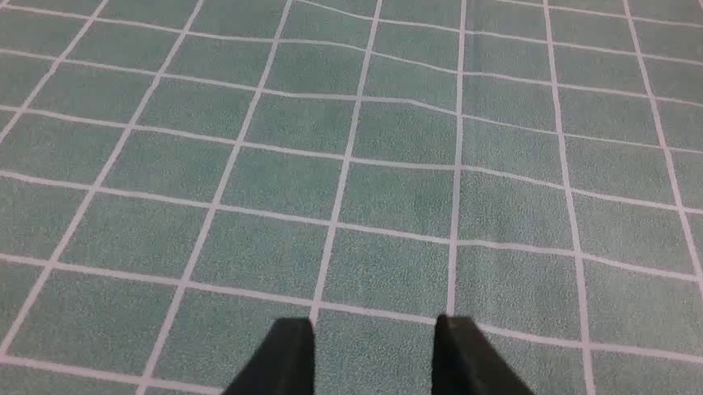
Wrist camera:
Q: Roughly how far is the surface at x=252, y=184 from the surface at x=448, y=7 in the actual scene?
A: 190 mm
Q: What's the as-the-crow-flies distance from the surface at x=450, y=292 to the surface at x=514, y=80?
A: 153 mm
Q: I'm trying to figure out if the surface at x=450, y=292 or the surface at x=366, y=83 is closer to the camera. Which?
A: the surface at x=450, y=292
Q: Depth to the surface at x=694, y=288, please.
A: 291 mm
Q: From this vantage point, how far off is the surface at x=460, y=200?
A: 312 mm
